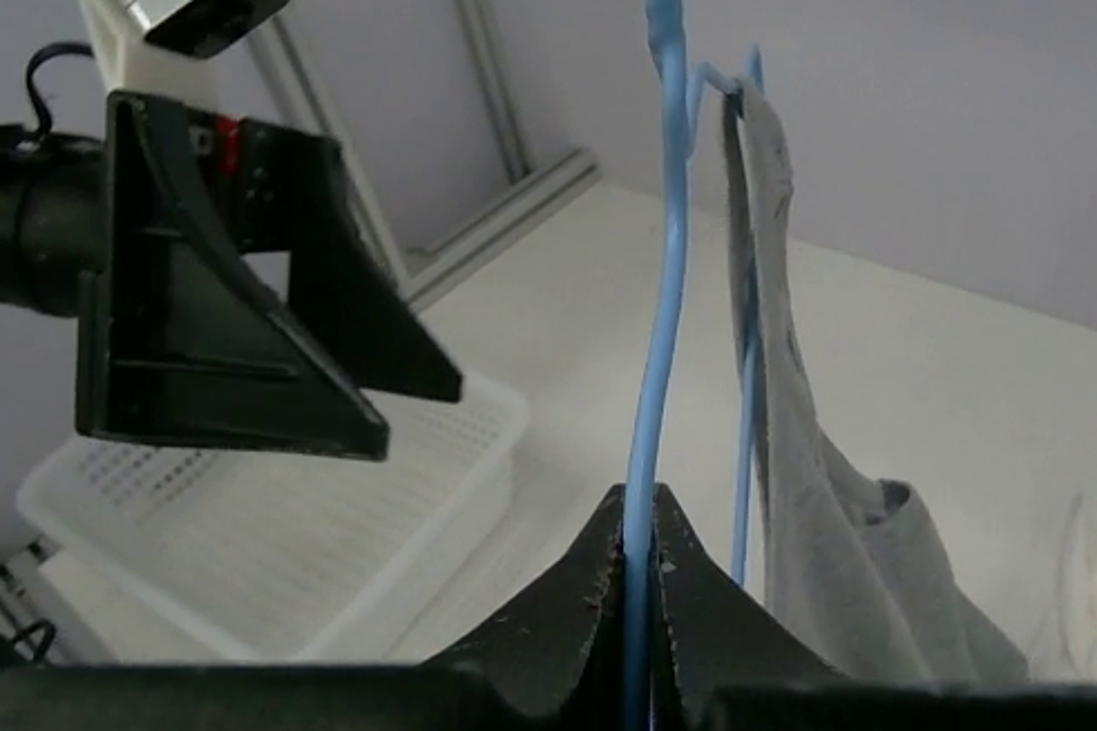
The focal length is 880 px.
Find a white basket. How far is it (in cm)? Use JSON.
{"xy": [280, 557], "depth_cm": 70.9}
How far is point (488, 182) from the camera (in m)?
1.12
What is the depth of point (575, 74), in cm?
98.1
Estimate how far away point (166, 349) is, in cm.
25.7
